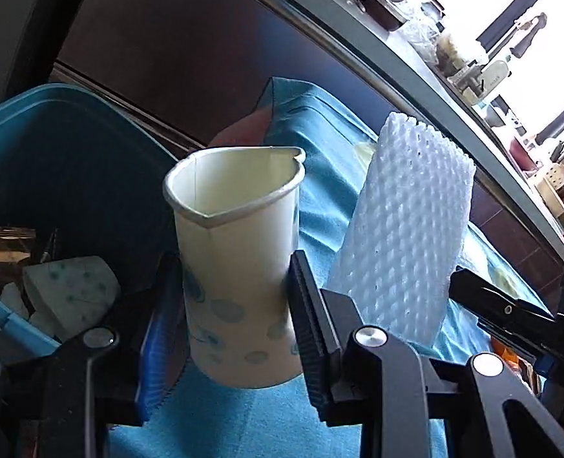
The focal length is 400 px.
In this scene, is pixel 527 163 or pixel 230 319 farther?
pixel 527 163

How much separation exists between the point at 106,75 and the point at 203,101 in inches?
7.30

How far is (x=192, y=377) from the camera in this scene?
19.6cm

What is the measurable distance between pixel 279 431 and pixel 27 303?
0.291 meters

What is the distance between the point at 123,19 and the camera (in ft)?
1.789

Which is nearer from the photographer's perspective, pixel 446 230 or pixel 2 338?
pixel 2 338

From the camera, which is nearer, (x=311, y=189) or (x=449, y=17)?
(x=311, y=189)

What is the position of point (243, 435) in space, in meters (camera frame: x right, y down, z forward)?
(-0.015, 0.098, 0.169)

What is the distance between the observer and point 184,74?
63.5cm

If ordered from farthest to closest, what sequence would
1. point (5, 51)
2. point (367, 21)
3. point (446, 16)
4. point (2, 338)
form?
point (446, 16) > point (367, 21) > point (5, 51) > point (2, 338)

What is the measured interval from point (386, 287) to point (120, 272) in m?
0.284

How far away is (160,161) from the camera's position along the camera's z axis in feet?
1.011

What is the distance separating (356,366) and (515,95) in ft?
6.114

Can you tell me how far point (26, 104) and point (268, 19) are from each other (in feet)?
1.449

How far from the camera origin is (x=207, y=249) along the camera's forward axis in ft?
0.336

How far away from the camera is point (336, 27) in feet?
1.930

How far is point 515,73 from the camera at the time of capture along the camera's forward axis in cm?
141.4

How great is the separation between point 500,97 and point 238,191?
172.5 cm

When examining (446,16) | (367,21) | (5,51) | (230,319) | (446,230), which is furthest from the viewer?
(446,16)

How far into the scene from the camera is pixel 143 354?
79 millimetres

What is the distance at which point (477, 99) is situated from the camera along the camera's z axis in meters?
1.252

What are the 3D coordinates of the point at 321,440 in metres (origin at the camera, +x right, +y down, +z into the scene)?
(0.024, 0.117, 0.196)

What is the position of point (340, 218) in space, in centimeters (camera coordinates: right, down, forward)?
(4.9, -0.8, 33.1)
